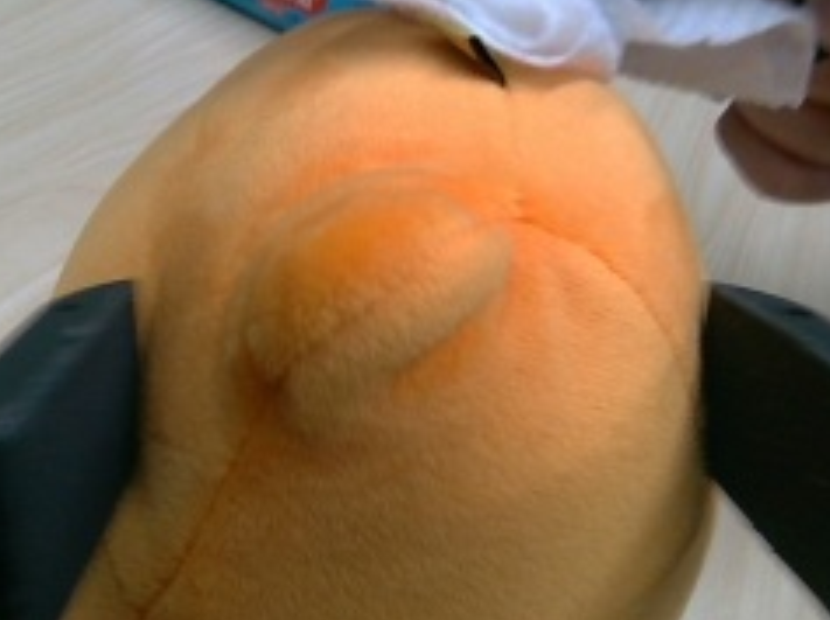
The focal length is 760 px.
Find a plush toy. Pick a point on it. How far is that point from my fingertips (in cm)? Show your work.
Where the fingertips would meet: at (415, 327), depth ≈ 11.4 cm
Plush toy: at (415, 516), depth ≈ 7.5 cm
Forward = object depth - fingertip depth = 7.5 - 11.4 = -3.9 cm
Right of the fingertips ≈ -0.3 cm
Down from the fingertips ≈ 1.6 cm
Distance = sqrt(forward^2 + right^2 + down^2) = sqrt((-3.9)^2 + (-0.3)^2 + 1.6^2) = 4.2 cm
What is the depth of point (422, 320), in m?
0.072
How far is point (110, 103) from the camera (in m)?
0.276
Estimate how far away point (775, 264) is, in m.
0.300
